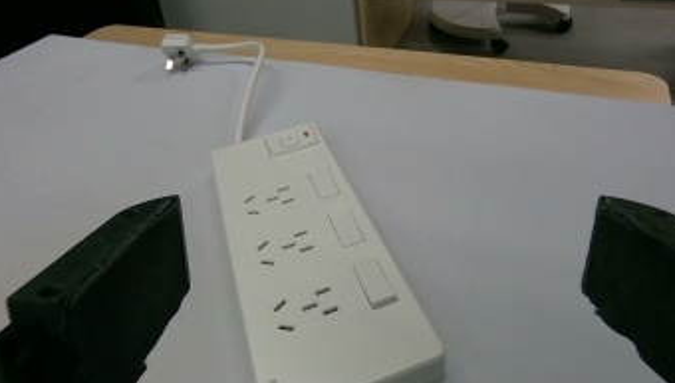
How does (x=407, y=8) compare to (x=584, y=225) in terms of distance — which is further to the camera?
(x=407, y=8)

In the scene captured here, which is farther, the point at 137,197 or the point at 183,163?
the point at 183,163

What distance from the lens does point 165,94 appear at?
18.26 inches

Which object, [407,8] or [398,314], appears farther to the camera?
[407,8]

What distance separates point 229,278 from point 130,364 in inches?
7.91

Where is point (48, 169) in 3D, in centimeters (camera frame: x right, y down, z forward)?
(-25.5, -1.9, 38.3)

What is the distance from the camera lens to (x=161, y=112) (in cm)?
43.6

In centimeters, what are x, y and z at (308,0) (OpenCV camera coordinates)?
(-10.0, -66.7, 149.5)

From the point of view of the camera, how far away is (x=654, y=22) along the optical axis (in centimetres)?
175.5

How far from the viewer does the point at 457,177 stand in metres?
0.314

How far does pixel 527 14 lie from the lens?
6.203 feet

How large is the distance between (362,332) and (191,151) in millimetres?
243

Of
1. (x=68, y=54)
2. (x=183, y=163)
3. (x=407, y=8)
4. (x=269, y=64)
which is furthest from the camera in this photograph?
(x=407, y=8)

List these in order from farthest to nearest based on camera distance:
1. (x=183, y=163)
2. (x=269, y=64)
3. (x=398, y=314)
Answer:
(x=269, y=64), (x=183, y=163), (x=398, y=314)

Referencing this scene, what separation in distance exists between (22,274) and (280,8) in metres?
1.451

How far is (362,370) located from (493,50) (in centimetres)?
177.3

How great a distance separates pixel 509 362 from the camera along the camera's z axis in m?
0.212

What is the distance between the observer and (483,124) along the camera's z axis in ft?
1.174

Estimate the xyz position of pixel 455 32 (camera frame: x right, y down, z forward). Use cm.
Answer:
(48.3, -64.8, 173.6)

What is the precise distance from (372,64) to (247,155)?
235 millimetres

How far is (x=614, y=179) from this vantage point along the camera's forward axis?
0.292 metres

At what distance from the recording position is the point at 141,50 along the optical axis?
1.845ft

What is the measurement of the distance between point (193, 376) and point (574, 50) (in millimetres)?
1866
